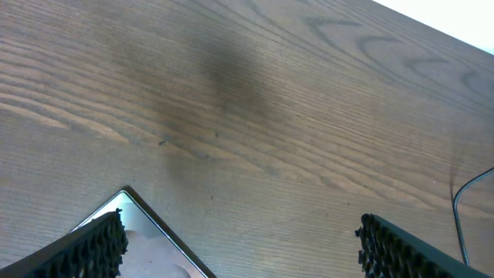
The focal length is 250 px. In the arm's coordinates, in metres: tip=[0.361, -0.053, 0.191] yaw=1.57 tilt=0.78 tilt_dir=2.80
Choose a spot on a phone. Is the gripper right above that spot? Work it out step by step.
Phone: at (158, 257)
Where the gripper would land: (191, 215)
Offset right in the picture ≈ -0.030 m
Offset up in the picture ≈ -0.043 m
Picture right, in the arm's axes = (cos(yaw), sin(yaw)) = (cos(1.57), sin(1.57)) = (0.001, 1.000)
Picture up, in the arm's axes = (-sin(yaw), cos(yaw)) = (-1.000, 0.001)
Move = offset right × picture right + offset up × picture up = -0.030 × (0.001, 1.000) + (-0.043) × (-1.000, 0.001) = (0.043, -0.030) m
Target = tip + move = (0.361, -0.053) + (0.043, -0.030) = (0.404, -0.083) m
Distance to move = √(0.043² + (-0.030)²) = 0.052 m
Lined up (within 0.02 m)? 0.052 ≥ 0.02, so no
